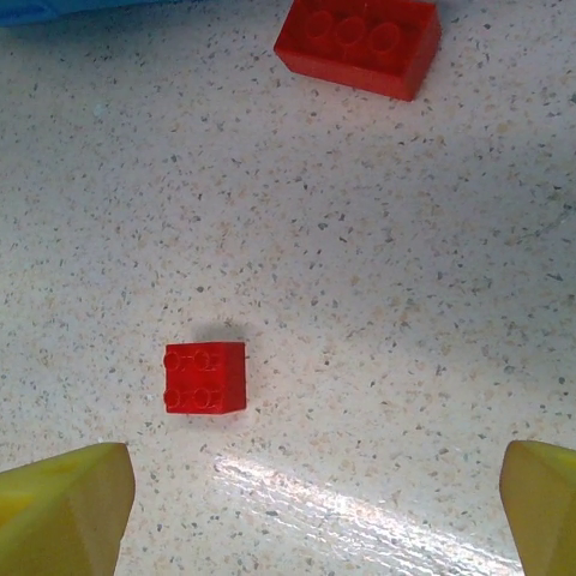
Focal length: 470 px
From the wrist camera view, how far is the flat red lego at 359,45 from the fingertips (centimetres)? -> 17.0
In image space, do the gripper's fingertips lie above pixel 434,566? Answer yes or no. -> Yes.
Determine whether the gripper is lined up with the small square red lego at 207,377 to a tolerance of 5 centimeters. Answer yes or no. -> No.
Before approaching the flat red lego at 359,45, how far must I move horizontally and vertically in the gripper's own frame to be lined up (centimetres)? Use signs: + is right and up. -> (1.9, 7.9)
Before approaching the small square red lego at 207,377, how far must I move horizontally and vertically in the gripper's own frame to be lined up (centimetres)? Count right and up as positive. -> (-4.7, -5.3)
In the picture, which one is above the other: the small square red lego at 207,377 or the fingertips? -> The small square red lego at 207,377.
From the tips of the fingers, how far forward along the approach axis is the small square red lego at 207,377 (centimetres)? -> 10.1
